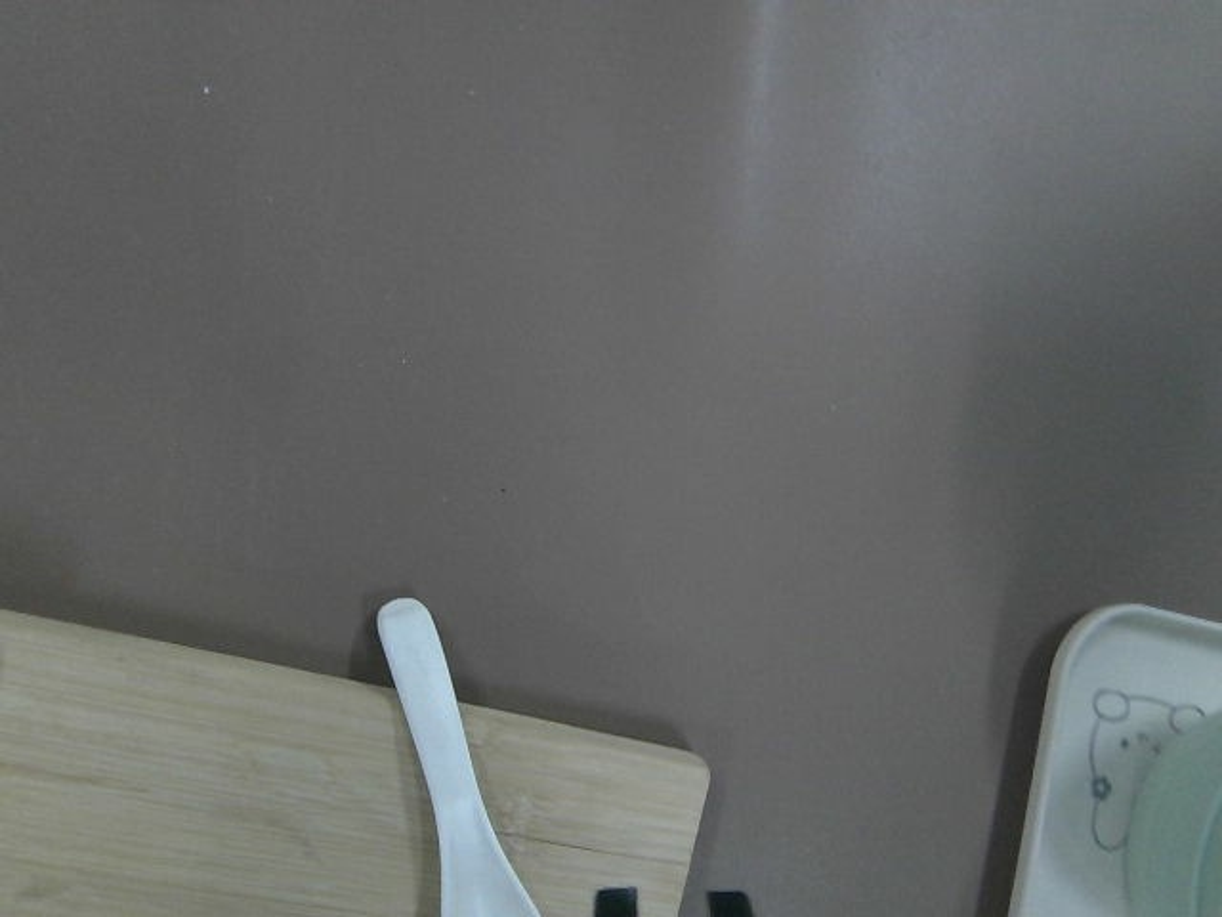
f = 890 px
Input: What size is the spoon handle @ 405,621 along its longest edge?
A: 2.6 inches
B: 1.1 inches
C: 0.7 inches
D: 1.7 inches
Output: A
Input: Camera-to-white spoon @ 482,887 range?
A: 4.5 inches
B: 10.9 inches
C: 17.0 inches
D: 7.0 inches
Output: B
Input: What's the grasp width for the spoon handle @ 405,621?
Output: 0.6 inches.
